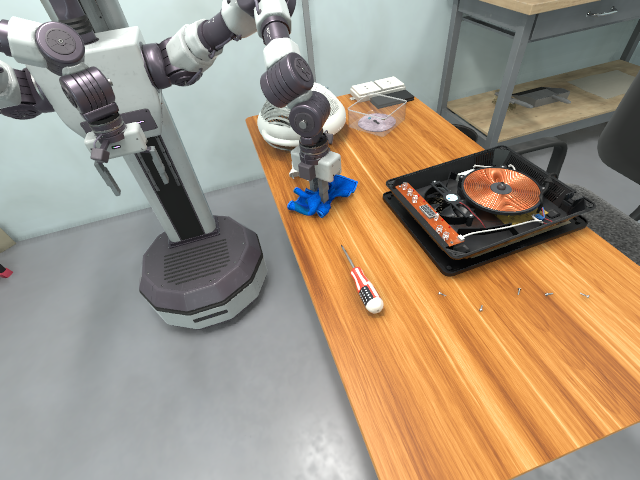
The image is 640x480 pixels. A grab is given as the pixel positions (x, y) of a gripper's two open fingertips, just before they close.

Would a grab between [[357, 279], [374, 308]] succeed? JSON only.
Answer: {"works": false, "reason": "too_narrow"}

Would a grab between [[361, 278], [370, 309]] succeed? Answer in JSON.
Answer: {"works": false, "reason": "too_narrow"}

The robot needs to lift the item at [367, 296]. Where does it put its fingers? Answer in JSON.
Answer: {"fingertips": [[352, 297], [377, 287]]}

